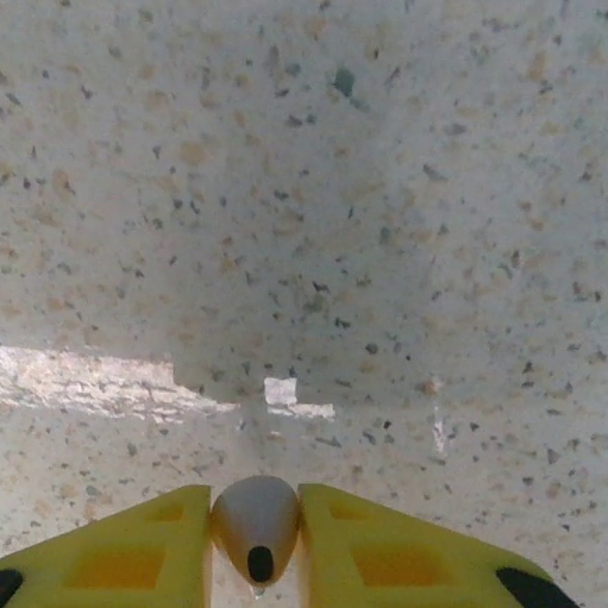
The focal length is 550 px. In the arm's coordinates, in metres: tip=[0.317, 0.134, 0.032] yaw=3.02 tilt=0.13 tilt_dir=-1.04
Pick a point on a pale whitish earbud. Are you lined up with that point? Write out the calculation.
Pale whitish earbud: at (255, 516)
Where the gripper would land: (254, 512)
Offset right in the image: about 0.001 m
Offset up in the image: about 0.009 m
Image right, in the arm's axes = (cos(yaw), sin(yaw)) = (cos(3.02), sin(3.02)) = (-0.993, 0.121)
Image up, in the arm's axes = (-sin(yaw), cos(yaw)) = (-0.121, -0.993)
Move = offset right * image right + offset up * image up = 0.001 * (-0.993, 0.121) + 0.009 * (-0.121, -0.993) = (-0.002, -0.009) m
New position = tip + move = (0.317, 0.134) + (-0.002, -0.009) = (0.315, 0.125) m
Length of the move = sqrt((-0.002)^2 + (-0.009)^2) = 0.009 m
Lined up (within 0.02 m)? 0.009 < 0.02, so yes
